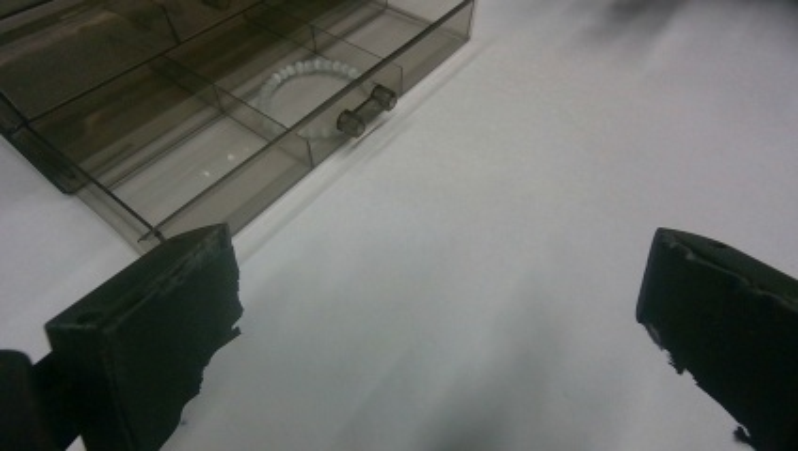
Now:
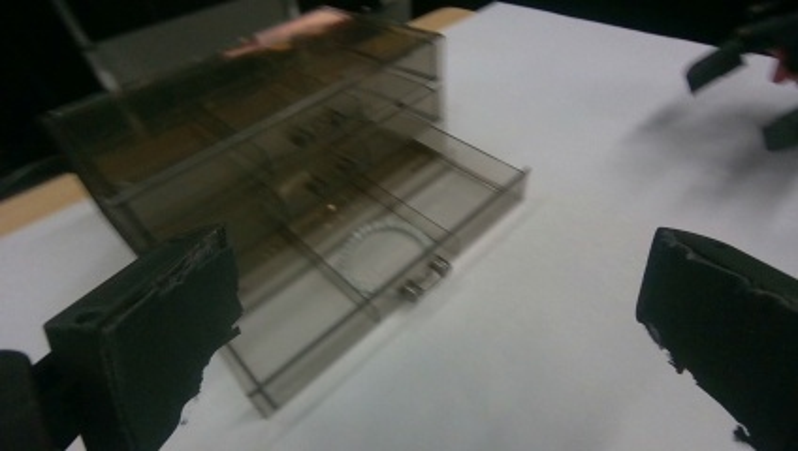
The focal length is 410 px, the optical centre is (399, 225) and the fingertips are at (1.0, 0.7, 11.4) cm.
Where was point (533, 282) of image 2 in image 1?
[490, 116]
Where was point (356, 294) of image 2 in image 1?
[279, 126]
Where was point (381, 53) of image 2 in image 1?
out of view
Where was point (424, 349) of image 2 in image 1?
[371, 189]
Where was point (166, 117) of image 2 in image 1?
out of view
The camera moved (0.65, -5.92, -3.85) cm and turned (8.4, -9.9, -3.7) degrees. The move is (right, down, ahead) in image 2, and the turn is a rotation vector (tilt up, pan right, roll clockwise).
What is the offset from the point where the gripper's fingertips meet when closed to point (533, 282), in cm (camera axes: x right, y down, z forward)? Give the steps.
In image 1: (490, 116)
Lens distortion: small
With the camera's turn undone = (490, 116) rotated by (-8.4, 9.9, 3.7) degrees = (570, 183)
Disparity in y = 183 − 282 = -99 px
Pixels from centre = 183 − 225 = -42 px
Depth = (focal length × move down − pixels from centre × move ahead) ÷ disparity = (410 × (-5.92) − (-42) × (-3.85)) ÷ (-99) = (-2427.2 − 161.7) ÷ (-99) = -2588.9 ÷ (-99) = 26.2 cm
Right of the camera = (x − centre x) × depth ÷ focal length = (533 − 399) × 26.2 ÷ 410 = 8.6 cm
Down from the camera = (y − centre y) × depth ÷ focal length = (282 − 225) × 26.2 ÷ 410 = 3.6 cm
From the fingertips = (right, down, depth) − fingertips = (8.6, 3.6, 26.2) − (1.0, 0.7, 11.4) = (7.6, 2.9, 14.8) cm
Would the fingertips close on that exact spot? no
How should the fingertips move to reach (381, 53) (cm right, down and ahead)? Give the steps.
In image 1: out of view, so can't triangulate
Depth by eye ≈ 31.7 cm
Right of the camera = (x − centre x) × depth ÷ focal length = (381 − 399) × 31.7 ÷ 410 = -1.4 cm
Down from the camera = (y − centre y) × depth ÷ focal length = (53 − 225) × 31.7 ÷ 410 = -13.3 cm
From the fingertips = (right, down, depth) − fingertips = (-1.4, -13.3, 31.7) − (1.0, 0.7, 11.4) = (-2.4, -14.0, 20.3) cm
Would the fingertips close on that exact spot? no
